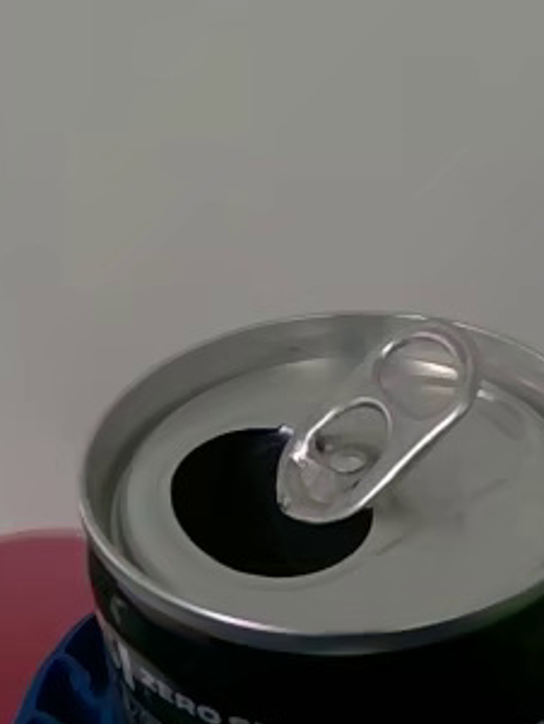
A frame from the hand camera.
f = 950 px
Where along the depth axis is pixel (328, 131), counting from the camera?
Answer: It's roughly 10.3 inches from the lens.
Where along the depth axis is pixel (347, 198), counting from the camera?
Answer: It's roughly 10.6 inches from the lens.
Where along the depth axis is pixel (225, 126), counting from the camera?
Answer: It's roughly 11.4 inches from the lens.
